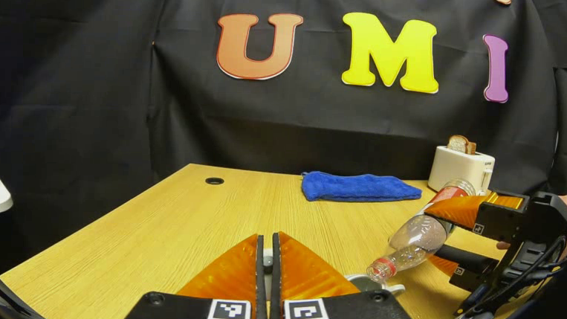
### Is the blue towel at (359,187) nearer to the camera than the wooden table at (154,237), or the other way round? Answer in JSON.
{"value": "wooden table"}

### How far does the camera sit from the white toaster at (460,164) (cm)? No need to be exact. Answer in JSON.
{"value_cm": 54}

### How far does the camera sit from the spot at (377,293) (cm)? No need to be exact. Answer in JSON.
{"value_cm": 7}

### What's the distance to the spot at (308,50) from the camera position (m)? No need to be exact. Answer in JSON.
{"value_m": 0.72}

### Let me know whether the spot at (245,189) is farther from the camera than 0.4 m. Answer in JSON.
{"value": true}

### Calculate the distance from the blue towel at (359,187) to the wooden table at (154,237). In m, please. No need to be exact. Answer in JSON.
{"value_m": 0.52}

